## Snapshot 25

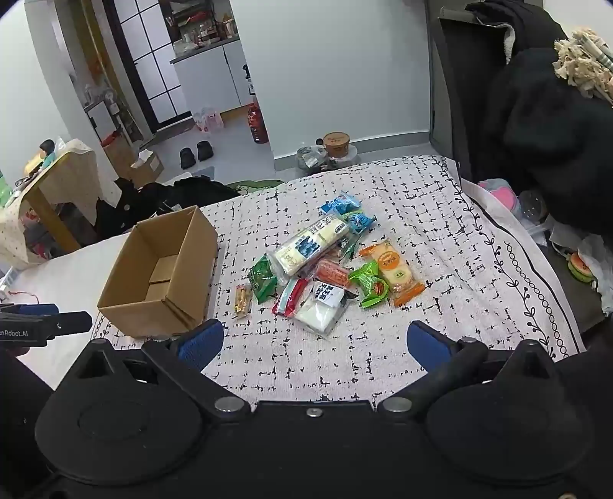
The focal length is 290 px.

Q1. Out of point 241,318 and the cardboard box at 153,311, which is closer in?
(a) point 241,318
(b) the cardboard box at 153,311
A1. (b)

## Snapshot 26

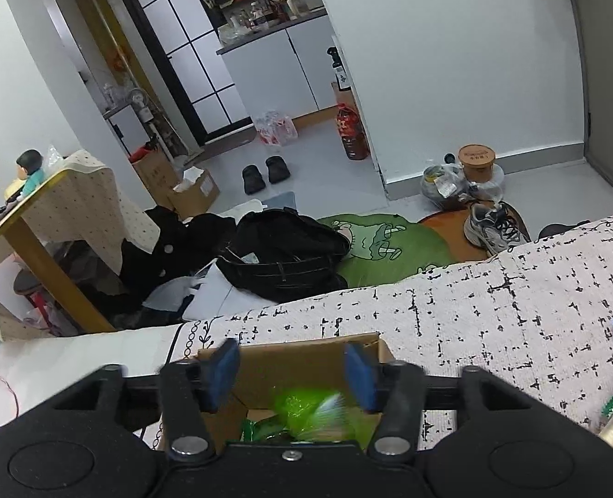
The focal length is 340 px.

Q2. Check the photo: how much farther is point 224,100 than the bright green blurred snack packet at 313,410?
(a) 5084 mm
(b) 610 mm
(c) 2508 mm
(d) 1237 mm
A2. (c)

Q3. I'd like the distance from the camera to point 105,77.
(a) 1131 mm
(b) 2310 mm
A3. (b)

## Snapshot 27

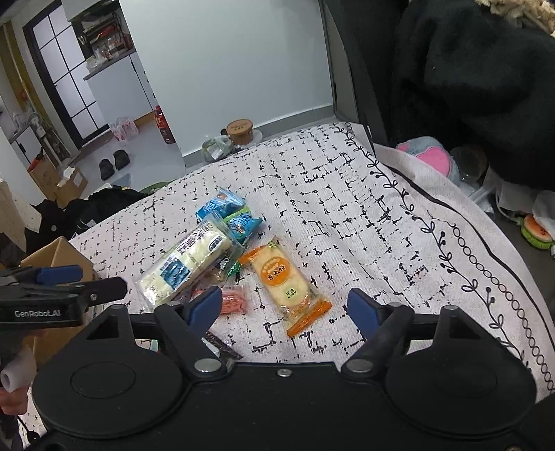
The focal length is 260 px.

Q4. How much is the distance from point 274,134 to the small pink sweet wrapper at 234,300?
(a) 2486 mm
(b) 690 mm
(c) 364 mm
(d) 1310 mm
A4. (d)

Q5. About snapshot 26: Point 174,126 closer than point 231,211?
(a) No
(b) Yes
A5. (a)

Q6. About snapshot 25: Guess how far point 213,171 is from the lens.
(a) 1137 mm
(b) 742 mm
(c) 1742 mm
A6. (c)

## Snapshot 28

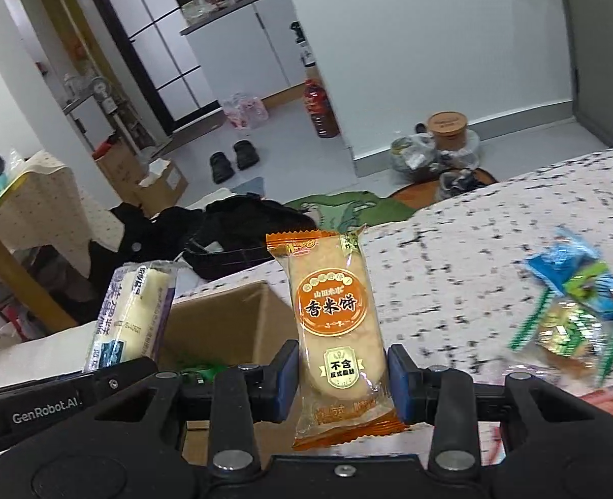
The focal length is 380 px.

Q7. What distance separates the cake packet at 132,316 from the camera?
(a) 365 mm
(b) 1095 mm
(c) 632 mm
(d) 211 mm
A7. (d)

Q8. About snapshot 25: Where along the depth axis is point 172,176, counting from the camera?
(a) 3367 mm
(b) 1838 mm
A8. (b)

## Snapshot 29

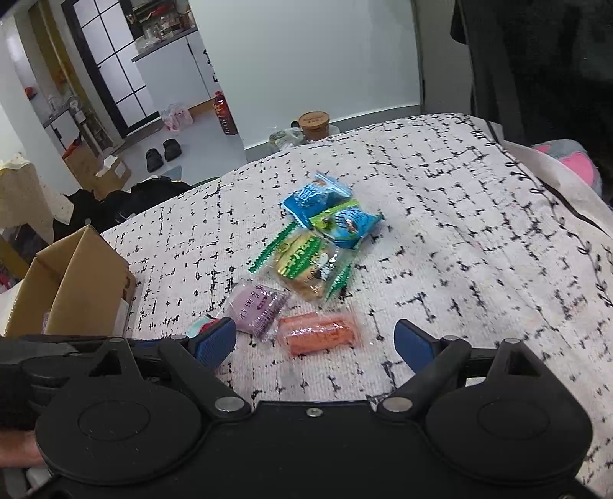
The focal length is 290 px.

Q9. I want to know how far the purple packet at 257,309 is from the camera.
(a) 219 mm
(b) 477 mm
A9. (a)

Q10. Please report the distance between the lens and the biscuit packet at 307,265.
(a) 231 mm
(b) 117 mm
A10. (a)

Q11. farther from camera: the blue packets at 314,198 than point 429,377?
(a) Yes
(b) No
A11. (a)

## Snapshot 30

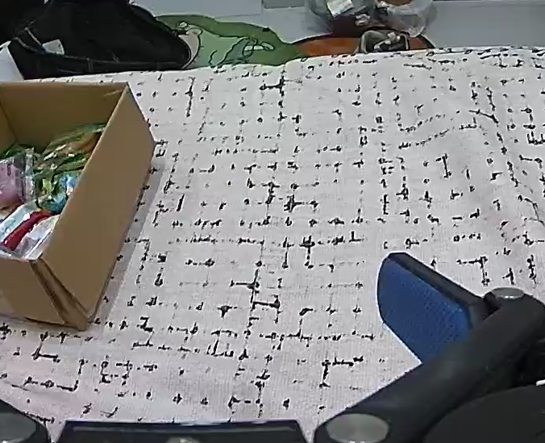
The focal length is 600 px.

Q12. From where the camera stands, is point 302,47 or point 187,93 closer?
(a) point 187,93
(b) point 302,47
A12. (a)

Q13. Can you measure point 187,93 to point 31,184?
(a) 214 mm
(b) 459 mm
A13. (a)

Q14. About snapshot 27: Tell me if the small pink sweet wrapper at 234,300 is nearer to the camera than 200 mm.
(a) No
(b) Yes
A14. (a)

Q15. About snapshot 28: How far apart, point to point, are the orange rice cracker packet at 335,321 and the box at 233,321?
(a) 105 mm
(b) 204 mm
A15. (b)

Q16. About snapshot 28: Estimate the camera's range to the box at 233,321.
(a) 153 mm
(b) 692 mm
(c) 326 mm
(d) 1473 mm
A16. (c)

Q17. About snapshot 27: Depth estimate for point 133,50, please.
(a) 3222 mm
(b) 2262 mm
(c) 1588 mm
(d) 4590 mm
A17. (c)

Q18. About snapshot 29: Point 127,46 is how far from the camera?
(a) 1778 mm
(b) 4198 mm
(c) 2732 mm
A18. (a)

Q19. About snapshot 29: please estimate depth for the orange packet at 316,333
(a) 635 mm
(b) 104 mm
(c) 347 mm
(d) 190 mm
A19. (d)

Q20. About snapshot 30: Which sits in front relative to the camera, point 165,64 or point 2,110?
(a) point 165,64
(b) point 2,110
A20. (b)

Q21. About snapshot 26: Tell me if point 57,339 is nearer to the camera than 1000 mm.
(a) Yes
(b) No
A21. (a)

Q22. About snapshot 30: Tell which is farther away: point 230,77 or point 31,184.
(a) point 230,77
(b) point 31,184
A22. (a)

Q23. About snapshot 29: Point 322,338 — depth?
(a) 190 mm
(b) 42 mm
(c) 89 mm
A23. (a)

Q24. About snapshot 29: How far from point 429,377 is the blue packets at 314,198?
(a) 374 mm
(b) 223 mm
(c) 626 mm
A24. (b)

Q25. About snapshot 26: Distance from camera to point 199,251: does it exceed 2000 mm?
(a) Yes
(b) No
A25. (b)

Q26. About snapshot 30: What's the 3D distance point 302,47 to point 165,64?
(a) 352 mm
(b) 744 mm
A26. (a)

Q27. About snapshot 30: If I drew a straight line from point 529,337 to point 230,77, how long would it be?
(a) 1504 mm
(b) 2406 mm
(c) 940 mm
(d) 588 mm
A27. (d)

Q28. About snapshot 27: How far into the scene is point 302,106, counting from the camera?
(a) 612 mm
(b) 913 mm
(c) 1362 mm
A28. (c)

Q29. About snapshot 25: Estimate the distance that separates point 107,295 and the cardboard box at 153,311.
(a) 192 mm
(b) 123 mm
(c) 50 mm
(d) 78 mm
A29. (b)

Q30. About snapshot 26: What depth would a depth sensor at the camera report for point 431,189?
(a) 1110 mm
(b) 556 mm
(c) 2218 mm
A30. (a)

